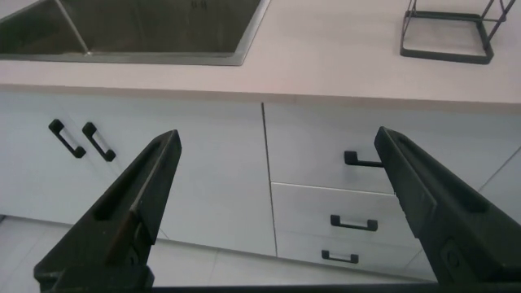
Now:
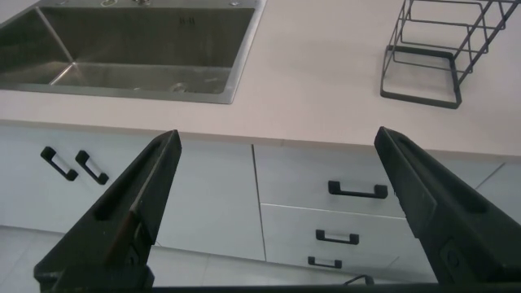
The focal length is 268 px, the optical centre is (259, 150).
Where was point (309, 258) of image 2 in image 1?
[323, 252]
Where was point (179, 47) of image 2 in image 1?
[190, 32]
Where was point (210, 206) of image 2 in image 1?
[219, 187]
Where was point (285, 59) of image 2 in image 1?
[297, 28]
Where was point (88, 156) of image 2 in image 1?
[95, 129]
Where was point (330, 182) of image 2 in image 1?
[346, 153]
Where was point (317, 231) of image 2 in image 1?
[332, 217]
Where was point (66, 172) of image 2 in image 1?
[74, 148]
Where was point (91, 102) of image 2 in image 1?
[99, 67]
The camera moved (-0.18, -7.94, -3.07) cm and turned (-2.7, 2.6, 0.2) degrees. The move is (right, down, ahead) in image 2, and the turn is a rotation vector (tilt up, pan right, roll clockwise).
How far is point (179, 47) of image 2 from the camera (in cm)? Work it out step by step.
Same point in image 1: (190, 32)
Lens distortion: small
Without the rotation = (190, 32) rotated by (2.7, -2.6, -0.2) degrees = (175, 15)
Parallax in y = 15 - 47 = -32 px
Pixels from centre = 15 - 150 = -135 px
Depth = (focal length × move down - pixels from centre × move ahead) / parallax = (268 × (-7.94) - (-135) × (-3.07)) / (-32) = (-2127.92 - 414.45) / (-32) = -2542.37 / (-32) = 79.4 cm
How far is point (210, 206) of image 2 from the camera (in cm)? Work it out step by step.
Same point in image 1: (219, 187)
Lens distortion: small
Without the rotation = (219, 187) rotated by (2.7, -2.6, -0.2) degrees = (207, 175)
Parallax in y = 175 - 206 = -31 px
Pixels from centre = 175 - 150 = 25 px
Depth = (focal length × move down - pixels from centre × move ahead) / parallax = (268 × (-7.94) - 25 × (-3.07)) / (-31) = (-2127.92 - (-76.75)) / (-31) = -2051.17 / (-31) = 66.2 cm
